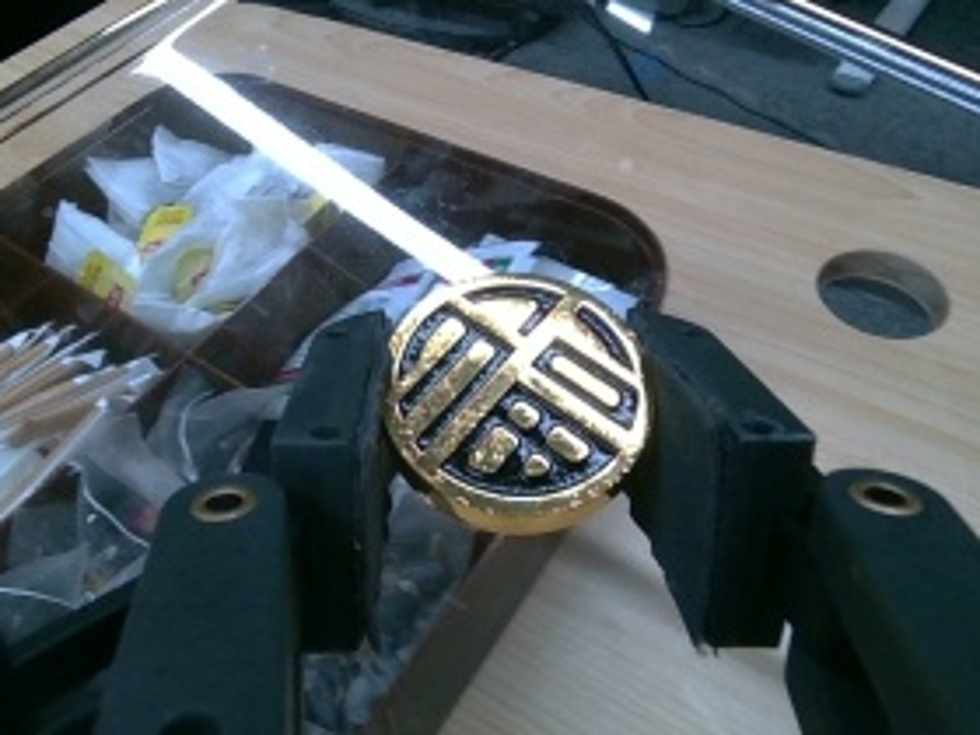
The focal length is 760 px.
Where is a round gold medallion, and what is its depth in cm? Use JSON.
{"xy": [516, 407], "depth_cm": 9.1}
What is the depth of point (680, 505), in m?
0.082
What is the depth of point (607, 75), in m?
1.601
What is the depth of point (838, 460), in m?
0.266
